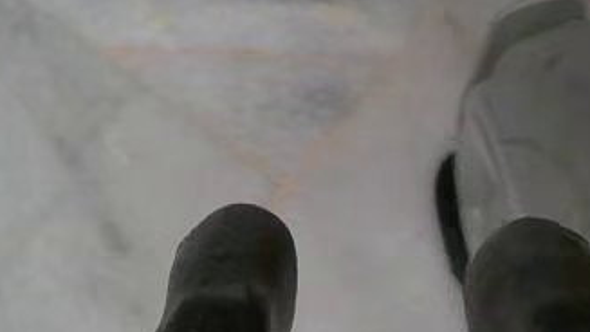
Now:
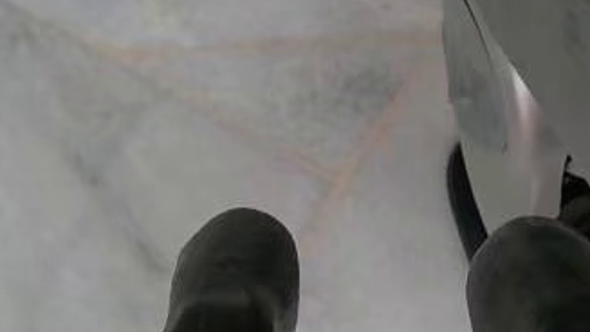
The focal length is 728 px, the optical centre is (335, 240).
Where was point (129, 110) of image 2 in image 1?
[111, 101]
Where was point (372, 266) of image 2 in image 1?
[314, 264]
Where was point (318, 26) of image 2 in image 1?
[287, 42]
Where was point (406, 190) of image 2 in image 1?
[352, 197]
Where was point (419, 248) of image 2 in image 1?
[358, 252]
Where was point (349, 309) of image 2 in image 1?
hidden
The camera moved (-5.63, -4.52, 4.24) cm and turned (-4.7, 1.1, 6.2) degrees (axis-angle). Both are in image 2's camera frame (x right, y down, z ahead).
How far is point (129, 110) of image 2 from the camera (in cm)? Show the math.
Same point in image 1: (111, 101)
Lens distortion: small
Corrected for the turn = (111, 101) rotated by (4.7, -1.1, -6.2) degrees = (74, 64)
Parallax in x = 74 − 129 = -55 px
Pixels from centre = 74 − 335 = -261 px
Depth = (focal length × move right − pixels from centre × move ahead) / parallax = (728 × (-5.63) − (-261) × 4.24) / (-55) = (-4098.64 − (-1106.64)) / (-55) = -2992 / (-55) = 54.4 cm
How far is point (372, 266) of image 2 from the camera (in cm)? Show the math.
Same point in image 1: (314, 264)
Lens distortion: small
Corrected for the turn = (314, 264) rotated by (4.7, -1.1, -6.2) degrees = (299, 207)
Parallax in x = 299 − 372 = -73 px
Pixels from centre = 299 − 335 = -36 px
Depth = (focal length × move right − pixels from centre × move ahead) / parallax = (728 × (-5.63) − (-36) × 4.24) / (-73) = (-4098.64 − (-152.64)) / (-73) = -3946 / (-73) = 54.1 cm
